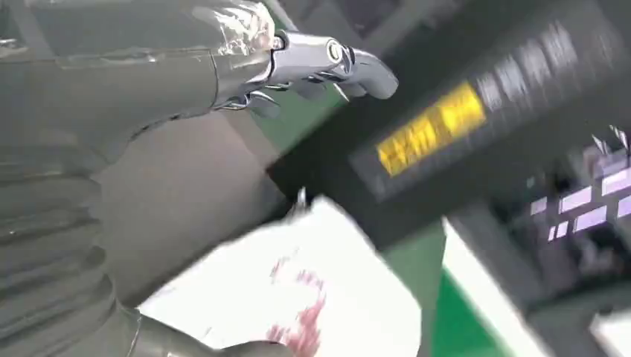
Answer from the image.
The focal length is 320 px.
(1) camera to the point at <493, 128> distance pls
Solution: Approx. 242 millimeters
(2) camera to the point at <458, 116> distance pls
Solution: Approx. 249 millimeters
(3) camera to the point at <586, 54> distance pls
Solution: Approx. 205 millimeters
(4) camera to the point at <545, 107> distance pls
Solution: Approx. 224 millimeters
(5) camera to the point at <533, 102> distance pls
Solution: Approx. 226 millimeters
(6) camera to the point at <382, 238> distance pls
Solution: Approx. 314 millimeters
